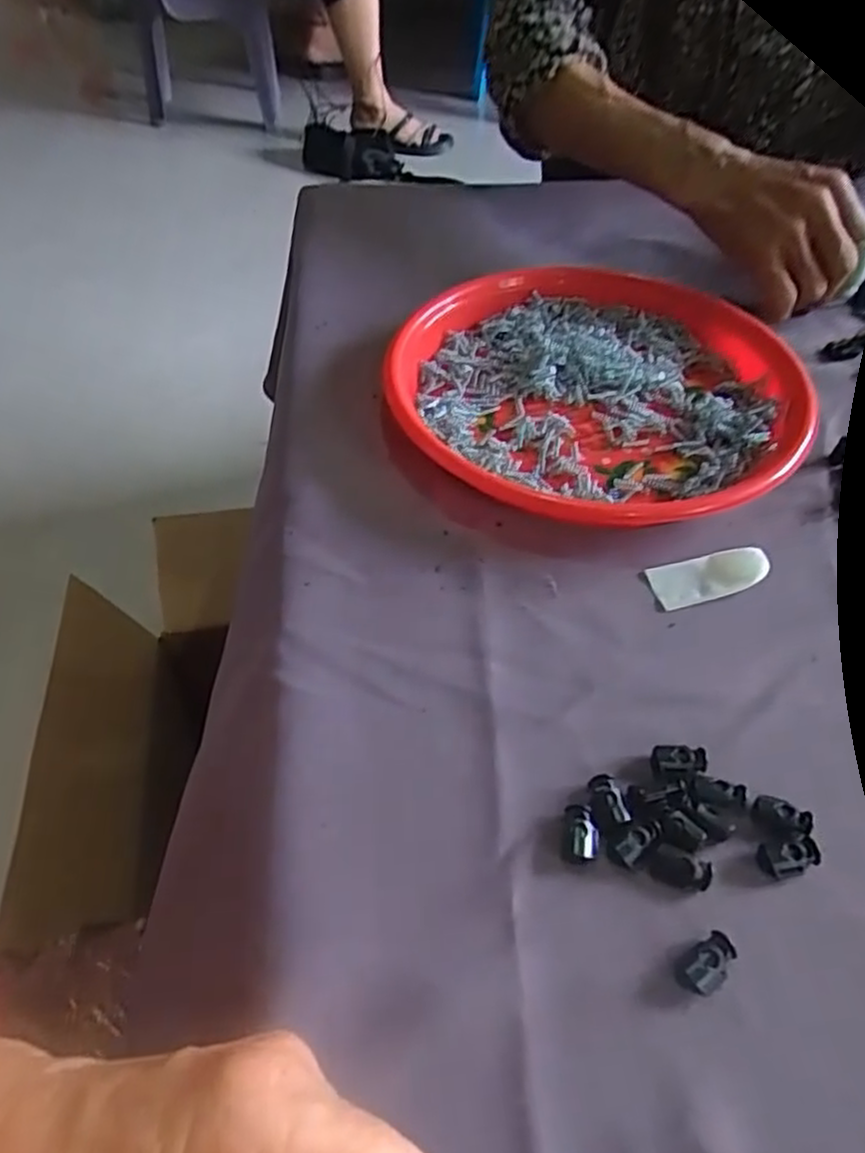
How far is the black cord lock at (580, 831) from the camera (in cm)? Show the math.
Opposite edges: (580, 804), (579, 865)
True span ≈ 2.3 cm
Span in the image = sqrt((580 - 579)^2 + (865 - 804)^2) = 61 px
Focal length ≈ 750 px
Depth = focal length * true span / span in the image = 750 * 2.3 / 61 = 28.3 cm
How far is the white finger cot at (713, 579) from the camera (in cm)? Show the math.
Opposite edges: (651, 592), (770, 564)
True span ≈ 5.9 cm
Span in the image = sqrt((770 - 651)^2 + (592 - 564)^2) = 122 px
Depth = focal length * true span / span in the image = 750 * 5.9 / 122 = 36.3 cm
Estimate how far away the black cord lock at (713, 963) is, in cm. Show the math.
Opposite edges: (724, 933), (694, 993)
True span ≈ 2.2 cm
Span in the image = sqrt((724 - 694)^2 + (993 - 933)^2) = 67 px
Depth = focal length * true span / span in the image = 750 * 2.2 / 67 = 24.6 cm
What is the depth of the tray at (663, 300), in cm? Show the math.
Opposite edges: (385, 355), (814, 442)
True span ≈ 25.8 cm
Span in the image = sqrt((814 - 385)^2 + (442 - 355)^2) = 438 px
Depth = focal length * true span / span in the image = 750 * 25.8 / 438 = 44.2 cm
